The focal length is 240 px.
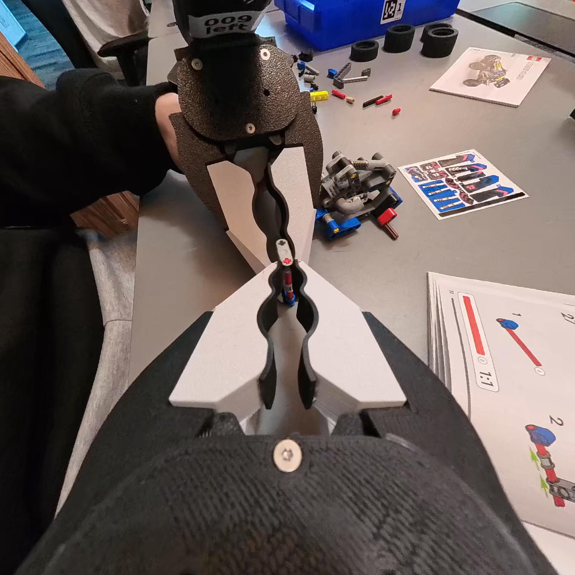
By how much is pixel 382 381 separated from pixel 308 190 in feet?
0.442

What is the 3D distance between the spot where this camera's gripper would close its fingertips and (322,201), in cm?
7.9

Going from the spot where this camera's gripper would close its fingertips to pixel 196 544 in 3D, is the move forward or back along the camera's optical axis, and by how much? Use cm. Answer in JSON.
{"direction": "back", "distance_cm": 11.4}

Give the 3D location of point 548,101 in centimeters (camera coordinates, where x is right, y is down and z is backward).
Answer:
(30.7, -21.9, -28.4)

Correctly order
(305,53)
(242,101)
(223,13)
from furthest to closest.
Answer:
(305,53) → (242,101) → (223,13)

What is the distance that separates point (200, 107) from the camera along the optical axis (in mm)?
141

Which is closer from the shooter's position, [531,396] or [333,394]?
[333,394]

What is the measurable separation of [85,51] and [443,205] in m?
1.484

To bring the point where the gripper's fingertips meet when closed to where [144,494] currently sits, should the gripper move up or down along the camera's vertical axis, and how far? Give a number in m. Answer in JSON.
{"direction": "down", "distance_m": 0.052}

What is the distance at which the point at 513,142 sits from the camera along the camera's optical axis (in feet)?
0.835

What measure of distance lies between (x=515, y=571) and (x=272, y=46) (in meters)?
0.221

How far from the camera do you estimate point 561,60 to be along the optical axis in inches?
12.89

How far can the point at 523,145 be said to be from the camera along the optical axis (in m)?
0.250

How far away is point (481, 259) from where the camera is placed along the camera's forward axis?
189 mm

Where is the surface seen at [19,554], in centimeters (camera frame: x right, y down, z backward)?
(-16.7, 16.6, -15.0)

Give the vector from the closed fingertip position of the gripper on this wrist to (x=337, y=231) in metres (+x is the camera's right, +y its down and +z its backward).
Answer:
(0.042, -0.032, -0.048)

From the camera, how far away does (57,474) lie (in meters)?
0.175

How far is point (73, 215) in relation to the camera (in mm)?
763

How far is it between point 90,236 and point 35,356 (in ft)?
0.627

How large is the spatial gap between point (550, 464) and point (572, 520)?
2.3 cm

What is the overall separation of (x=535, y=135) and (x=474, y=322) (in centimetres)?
25.4

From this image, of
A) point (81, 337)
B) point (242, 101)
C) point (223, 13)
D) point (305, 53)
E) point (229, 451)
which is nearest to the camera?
point (229, 451)

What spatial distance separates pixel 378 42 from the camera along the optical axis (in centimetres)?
41.8

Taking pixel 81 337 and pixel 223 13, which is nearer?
pixel 223 13

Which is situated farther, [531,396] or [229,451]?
[531,396]

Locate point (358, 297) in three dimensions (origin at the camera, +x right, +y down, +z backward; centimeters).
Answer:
(5.4, 0.8, -18.3)

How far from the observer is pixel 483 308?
162 mm
